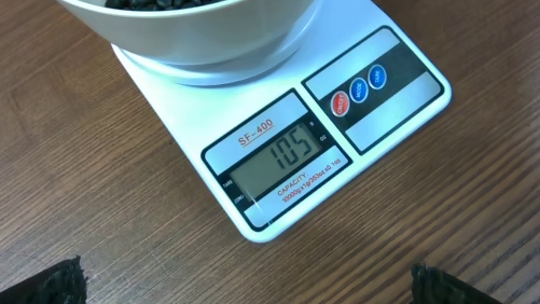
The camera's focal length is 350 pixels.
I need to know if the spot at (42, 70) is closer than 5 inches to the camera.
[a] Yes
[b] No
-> [b]
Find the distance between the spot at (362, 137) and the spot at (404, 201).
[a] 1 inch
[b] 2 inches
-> [b]
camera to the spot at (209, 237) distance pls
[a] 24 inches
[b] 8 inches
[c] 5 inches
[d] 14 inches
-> [b]
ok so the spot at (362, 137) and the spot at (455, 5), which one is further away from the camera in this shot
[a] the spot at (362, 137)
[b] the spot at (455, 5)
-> [b]
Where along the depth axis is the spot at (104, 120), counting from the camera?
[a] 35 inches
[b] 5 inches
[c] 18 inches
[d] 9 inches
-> [d]
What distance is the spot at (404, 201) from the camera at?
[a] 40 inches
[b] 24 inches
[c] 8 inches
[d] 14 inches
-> [c]
